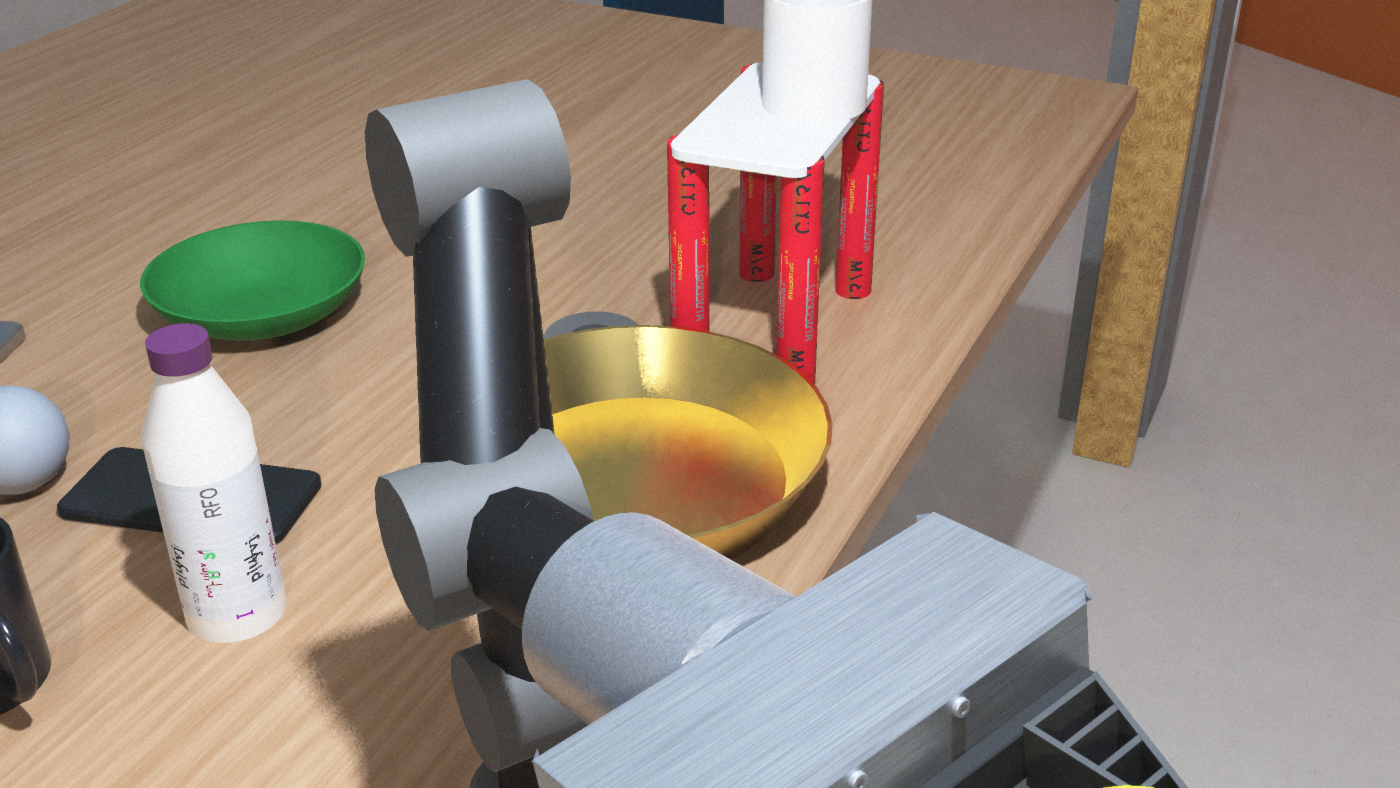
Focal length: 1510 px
The camera's distance to the bowl @ x=254, y=278 is greater than its distance to the point at x=426, y=529 by sixty-nine centimetres.
The depth of the point at x=728, y=279 is one hundred seventeen centimetres.
Along the camera's viewing axis, the bottle @ x=209, y=492 is seventy-seven centimetres out.
The depth of the point at x=474, y=390 is fifty centimetres.
